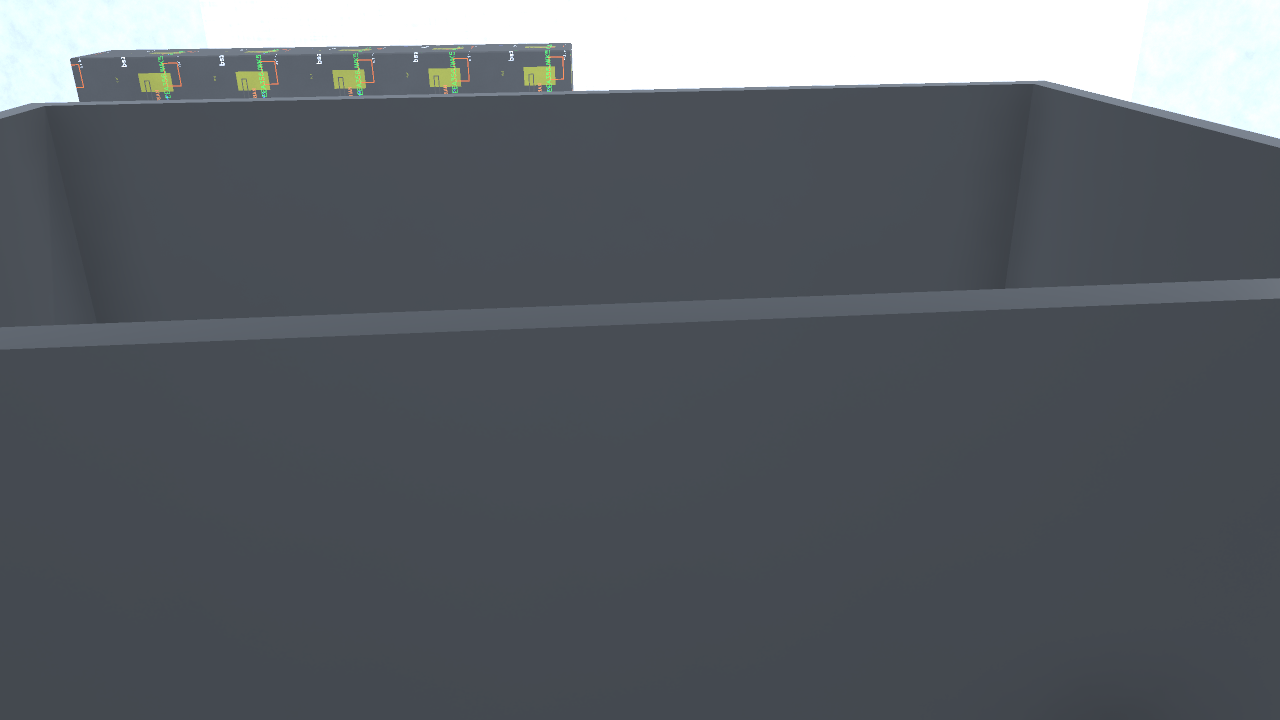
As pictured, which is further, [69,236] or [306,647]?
[69,236]

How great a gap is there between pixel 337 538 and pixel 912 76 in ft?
2.455

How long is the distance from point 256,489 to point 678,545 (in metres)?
0.097

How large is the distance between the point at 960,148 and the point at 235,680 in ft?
1.673

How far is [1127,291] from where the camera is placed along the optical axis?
22.5cm

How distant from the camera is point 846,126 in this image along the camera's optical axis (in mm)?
585

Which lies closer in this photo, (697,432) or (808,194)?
(697,432)

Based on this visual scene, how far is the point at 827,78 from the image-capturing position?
0.847 meters

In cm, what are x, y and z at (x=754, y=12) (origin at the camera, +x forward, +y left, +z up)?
(83.0, -9.8, 29.7)

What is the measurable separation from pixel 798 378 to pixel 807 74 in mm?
688

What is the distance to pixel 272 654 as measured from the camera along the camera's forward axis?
233mm

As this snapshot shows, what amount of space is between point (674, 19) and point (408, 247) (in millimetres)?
374

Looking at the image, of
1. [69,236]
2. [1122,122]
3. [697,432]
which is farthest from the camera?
[69,236]

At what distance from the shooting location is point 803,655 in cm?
24.7

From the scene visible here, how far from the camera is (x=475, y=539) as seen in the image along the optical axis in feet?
0.741

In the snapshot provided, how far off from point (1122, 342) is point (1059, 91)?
38.8 cm

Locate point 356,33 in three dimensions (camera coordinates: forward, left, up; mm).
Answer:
(856, 250, 288)

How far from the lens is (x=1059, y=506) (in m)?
0.236

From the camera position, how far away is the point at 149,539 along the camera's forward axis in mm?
219

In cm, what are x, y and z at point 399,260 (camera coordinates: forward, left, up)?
(59.3, 14.7, 6.1)

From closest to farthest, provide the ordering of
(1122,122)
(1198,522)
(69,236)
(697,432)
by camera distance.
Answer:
(697,432) < (1198,522) < (1122,122) < (69,236)

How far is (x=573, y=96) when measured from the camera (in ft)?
1.852
